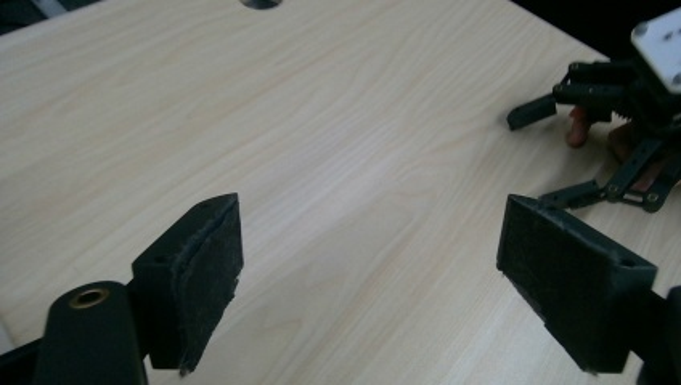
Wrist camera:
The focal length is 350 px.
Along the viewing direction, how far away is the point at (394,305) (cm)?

23.9 cm

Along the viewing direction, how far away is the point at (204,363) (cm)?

20.8 cm

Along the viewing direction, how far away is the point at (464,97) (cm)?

35.1 cm

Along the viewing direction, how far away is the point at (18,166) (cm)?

25.2 cm

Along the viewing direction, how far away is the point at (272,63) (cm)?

33.6 cm

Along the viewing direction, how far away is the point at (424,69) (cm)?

36.2 cm

